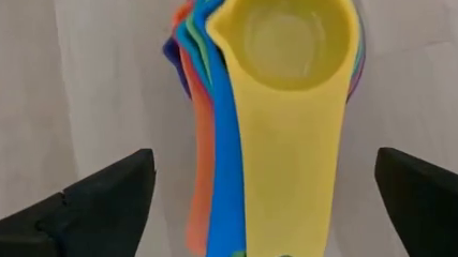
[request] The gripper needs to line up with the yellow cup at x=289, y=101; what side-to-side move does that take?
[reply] Roughly 0.4in to the right.
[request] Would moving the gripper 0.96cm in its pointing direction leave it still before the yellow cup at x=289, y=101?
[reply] yes
